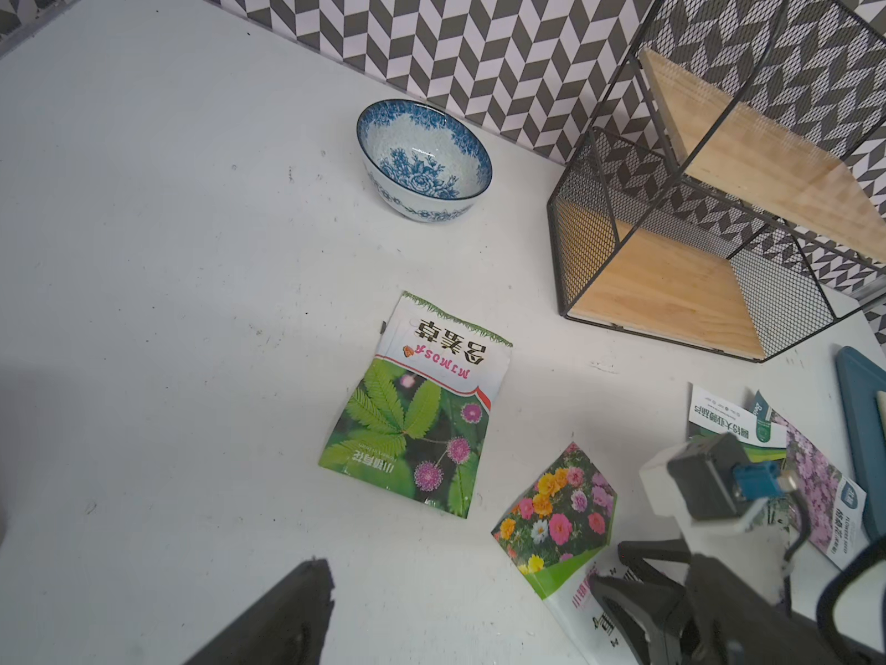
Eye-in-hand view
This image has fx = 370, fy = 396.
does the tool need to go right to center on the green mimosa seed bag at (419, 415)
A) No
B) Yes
A
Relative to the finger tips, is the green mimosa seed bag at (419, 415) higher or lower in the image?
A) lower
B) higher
B
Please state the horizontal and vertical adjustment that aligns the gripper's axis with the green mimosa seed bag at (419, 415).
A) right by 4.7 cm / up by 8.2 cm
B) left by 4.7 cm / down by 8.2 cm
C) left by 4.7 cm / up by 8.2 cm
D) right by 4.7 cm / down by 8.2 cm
B
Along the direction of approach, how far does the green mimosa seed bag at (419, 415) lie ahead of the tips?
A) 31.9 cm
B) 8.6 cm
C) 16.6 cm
C
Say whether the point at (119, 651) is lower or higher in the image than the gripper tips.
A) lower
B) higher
A
